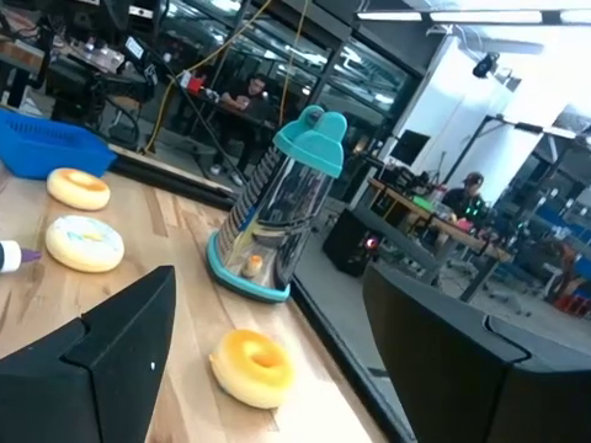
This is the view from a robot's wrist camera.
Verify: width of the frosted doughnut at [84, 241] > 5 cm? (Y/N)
Y
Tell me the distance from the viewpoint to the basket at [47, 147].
~53.3 cm
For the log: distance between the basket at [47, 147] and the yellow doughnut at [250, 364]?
~39.1 cm
